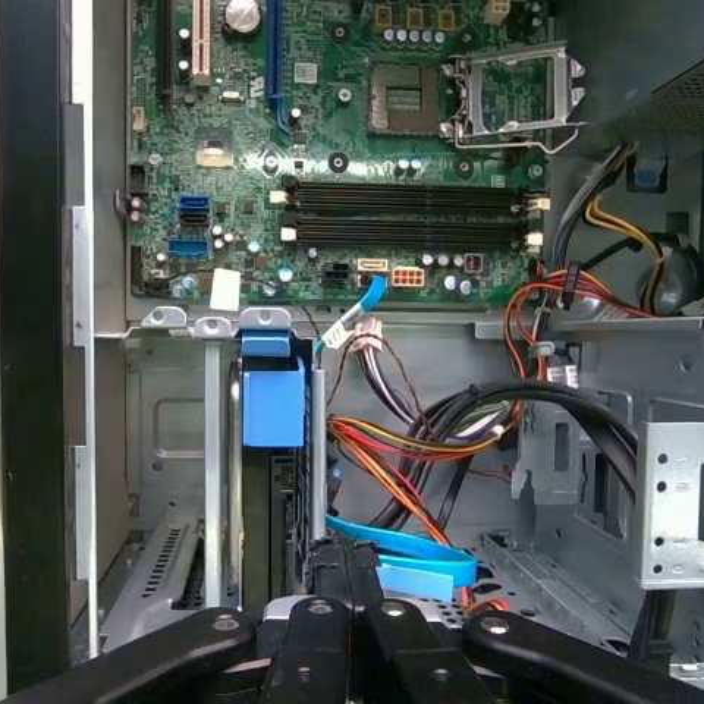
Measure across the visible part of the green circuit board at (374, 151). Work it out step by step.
Physical size ≈ 24.0 cm
Edges: (131, 149), (540, 153)
Size in pixels = √((540 - 131)² + (153 - 149)²) = 409 px
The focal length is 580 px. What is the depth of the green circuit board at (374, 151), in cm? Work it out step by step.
Distance = focal length · physical size / size in pixels = 580 · 24.0 / 409 = 34.0 cm
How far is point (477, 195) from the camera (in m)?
0.339
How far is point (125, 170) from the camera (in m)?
0.326
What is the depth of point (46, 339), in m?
0.177
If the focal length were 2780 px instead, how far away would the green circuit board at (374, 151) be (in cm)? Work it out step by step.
Distance = focal length · physical size / size in pixels = 2780 · 24.0 / 409 = 163.1 cm
